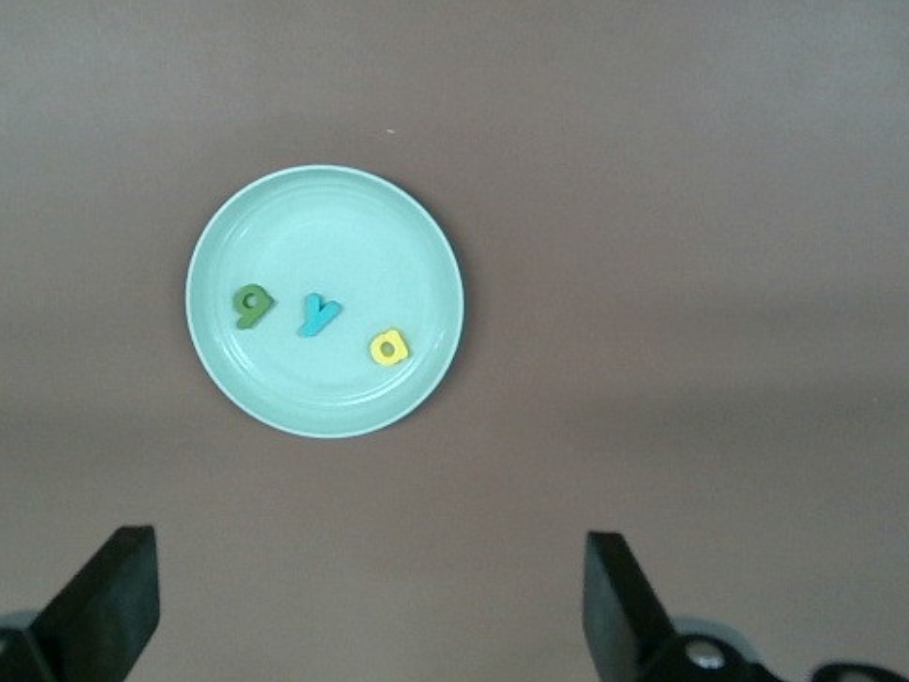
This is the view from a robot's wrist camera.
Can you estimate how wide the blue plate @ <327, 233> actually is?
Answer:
Looks like 198mm.
